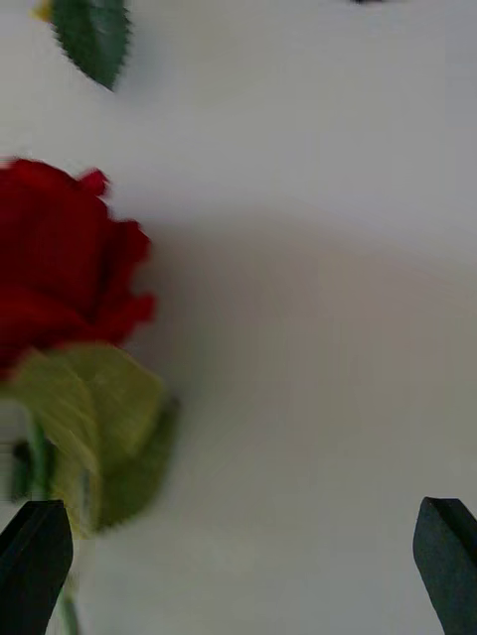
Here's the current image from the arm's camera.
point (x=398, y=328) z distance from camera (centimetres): 14.4
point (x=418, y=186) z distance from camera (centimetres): 14.1
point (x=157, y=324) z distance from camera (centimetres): 15.5
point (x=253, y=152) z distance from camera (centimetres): 14.8
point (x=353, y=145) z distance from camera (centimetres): 14.3
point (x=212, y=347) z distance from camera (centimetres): 15.2
